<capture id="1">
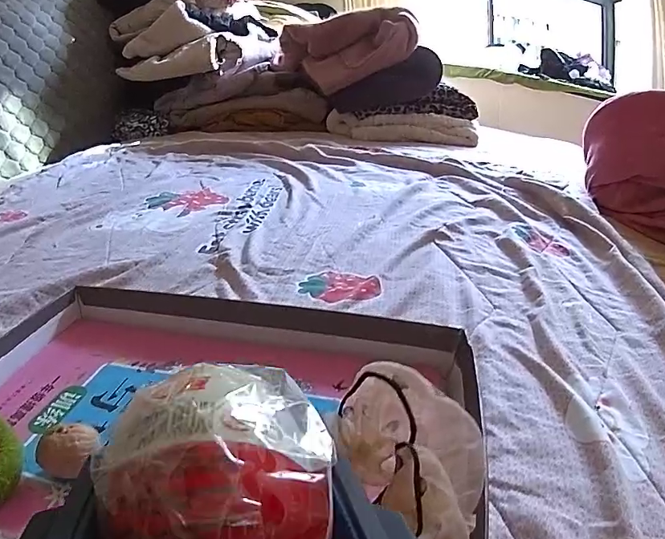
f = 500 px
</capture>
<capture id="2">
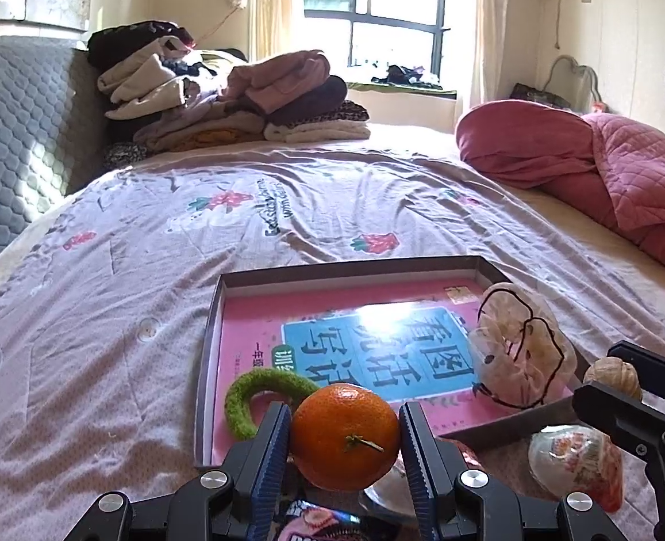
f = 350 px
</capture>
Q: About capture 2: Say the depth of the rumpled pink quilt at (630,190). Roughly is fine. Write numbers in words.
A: five hundred forty-three millimetres
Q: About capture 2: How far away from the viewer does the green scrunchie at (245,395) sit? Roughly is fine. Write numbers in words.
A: two hundred thirty-three millimetres
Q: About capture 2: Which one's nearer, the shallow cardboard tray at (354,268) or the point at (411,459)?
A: the point at (411,459)
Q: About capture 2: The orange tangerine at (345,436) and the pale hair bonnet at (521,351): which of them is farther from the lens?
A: the pale hair bonnet
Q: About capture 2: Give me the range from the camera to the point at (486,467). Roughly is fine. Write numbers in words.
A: one hundred ninety-one millimetres
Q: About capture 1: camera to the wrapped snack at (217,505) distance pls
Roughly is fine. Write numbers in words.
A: seventy-eight millimetres
